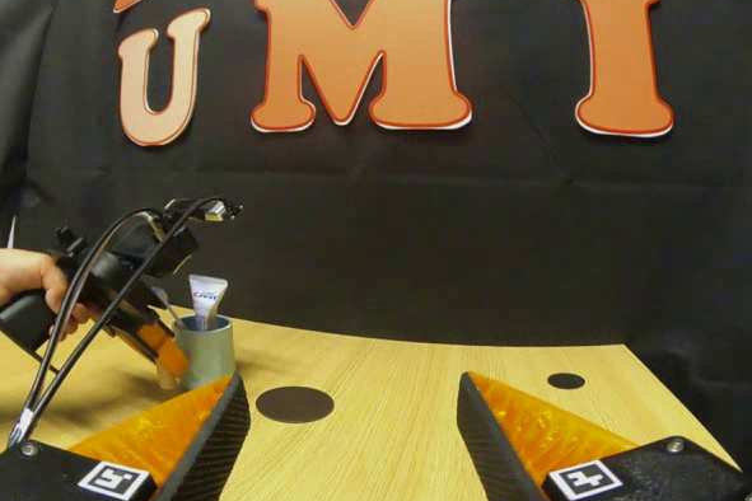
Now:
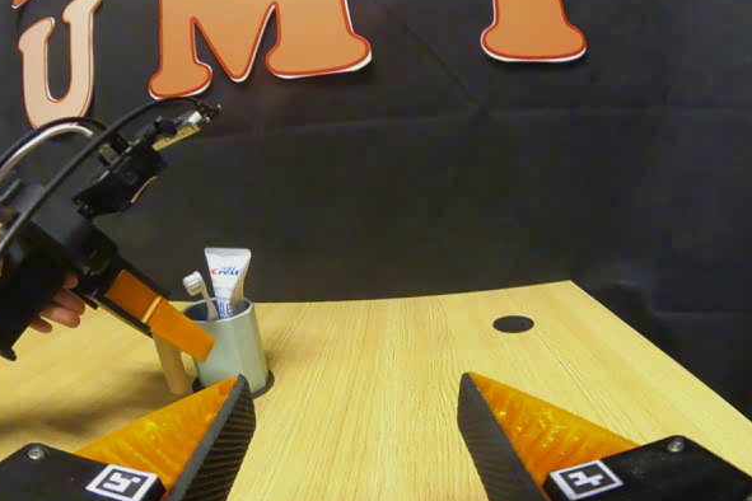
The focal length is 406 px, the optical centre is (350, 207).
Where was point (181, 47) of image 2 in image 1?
[287, 82]
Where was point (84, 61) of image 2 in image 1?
[187, 80]
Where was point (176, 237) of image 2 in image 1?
[260, 270]
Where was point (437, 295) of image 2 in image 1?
[497, 346]
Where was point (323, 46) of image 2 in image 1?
[427, 101]
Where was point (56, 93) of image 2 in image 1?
[155, 106]
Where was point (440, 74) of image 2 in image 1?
[534, 139]
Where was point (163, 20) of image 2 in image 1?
[271, 53]
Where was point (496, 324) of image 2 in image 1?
[550, 380]
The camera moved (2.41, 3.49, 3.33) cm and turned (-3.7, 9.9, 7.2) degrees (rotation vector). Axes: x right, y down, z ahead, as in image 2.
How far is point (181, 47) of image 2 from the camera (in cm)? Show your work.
Same point in image 1: (287, 82)
Lens distortion: too large to triangulate
Depth ≈ 54.6 cm
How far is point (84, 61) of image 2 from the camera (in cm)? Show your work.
Same point in image 1: (187, 80)
Lens distortion: too large to triangulate
Depth ≈ 58.7 cm
